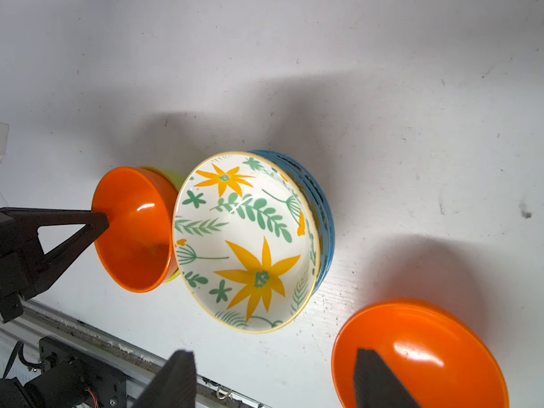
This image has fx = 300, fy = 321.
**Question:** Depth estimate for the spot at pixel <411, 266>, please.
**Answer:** Approx. 25.4 centimetres

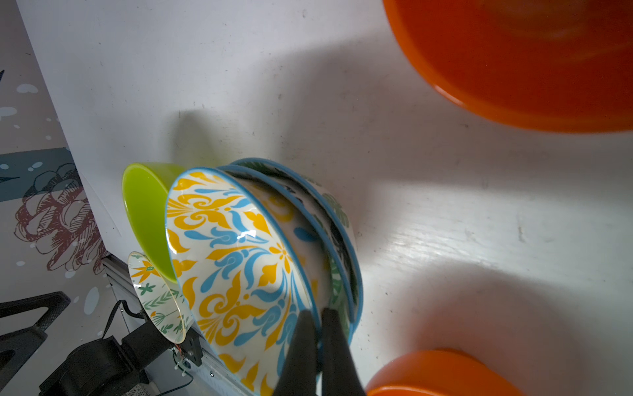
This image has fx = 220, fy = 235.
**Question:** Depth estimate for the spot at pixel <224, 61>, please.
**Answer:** Approx. 18.0 centimetres

